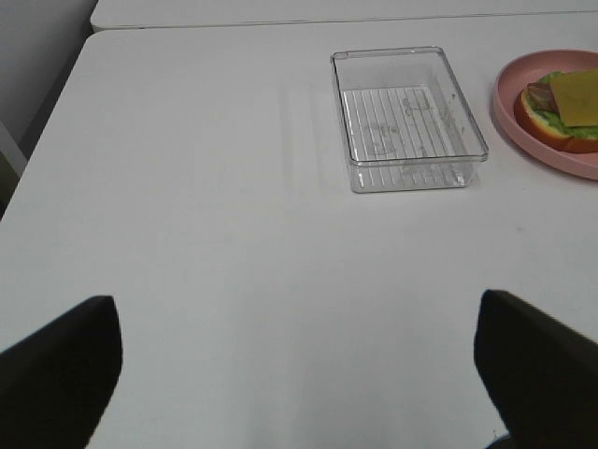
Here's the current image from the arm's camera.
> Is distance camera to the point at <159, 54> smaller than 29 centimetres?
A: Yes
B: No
B
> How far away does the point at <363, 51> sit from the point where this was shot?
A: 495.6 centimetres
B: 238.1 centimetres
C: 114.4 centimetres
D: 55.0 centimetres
D
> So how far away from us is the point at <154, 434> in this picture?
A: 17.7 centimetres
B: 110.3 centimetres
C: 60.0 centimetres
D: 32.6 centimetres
D
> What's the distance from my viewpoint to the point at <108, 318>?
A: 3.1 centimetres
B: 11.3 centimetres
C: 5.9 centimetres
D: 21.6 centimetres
B
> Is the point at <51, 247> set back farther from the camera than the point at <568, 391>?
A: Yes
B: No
A
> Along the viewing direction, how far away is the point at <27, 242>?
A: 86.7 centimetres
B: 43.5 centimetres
B
